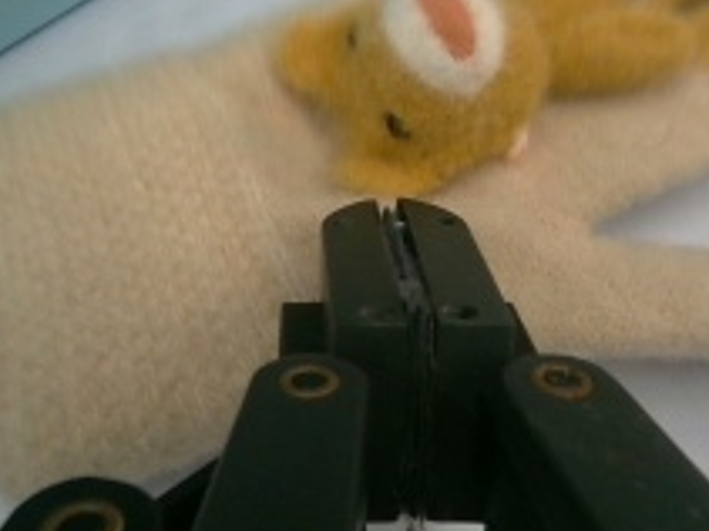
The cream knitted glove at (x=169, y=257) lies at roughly 11cm from the camera.
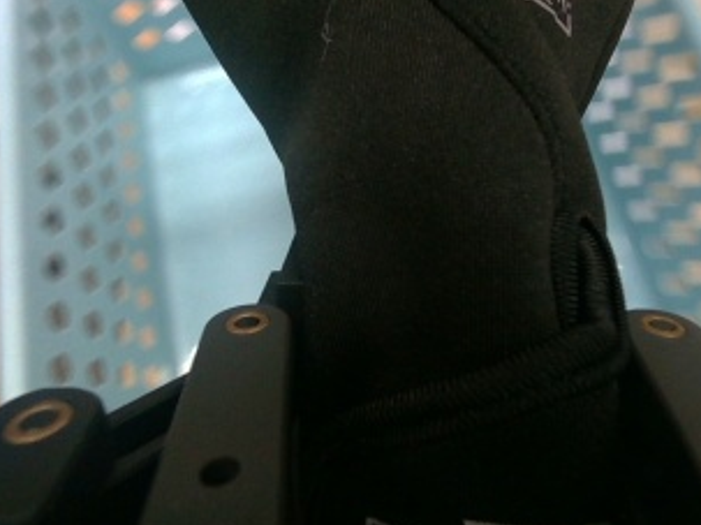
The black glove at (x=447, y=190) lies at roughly 7cm from the camera.
